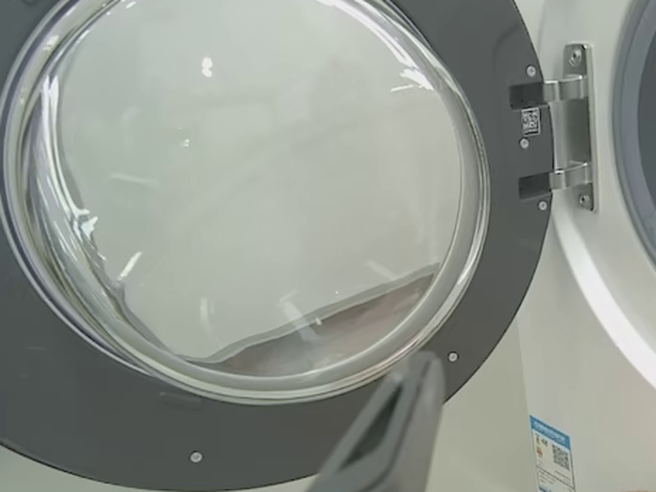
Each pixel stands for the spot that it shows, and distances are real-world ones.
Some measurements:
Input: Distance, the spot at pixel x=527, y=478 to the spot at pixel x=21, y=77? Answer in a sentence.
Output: The Euclidean distance from the spot at pixel x=527, y=478 to the spot at pixel x=21, y=77 measures 26.7 inches.
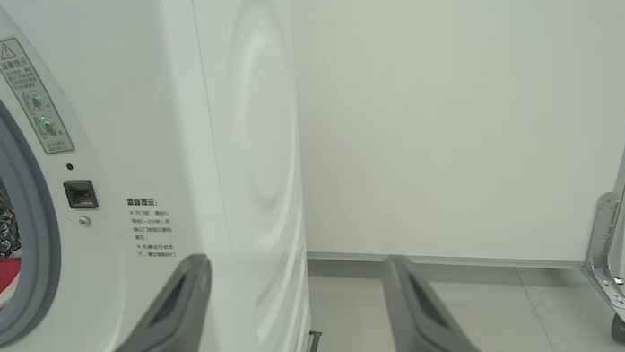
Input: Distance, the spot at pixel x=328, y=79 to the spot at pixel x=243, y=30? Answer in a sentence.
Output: The Euclidean distance from the spot at pixel x=328, y=79 to the spot at pixel x=243, y=30 measures 19.0 inches.
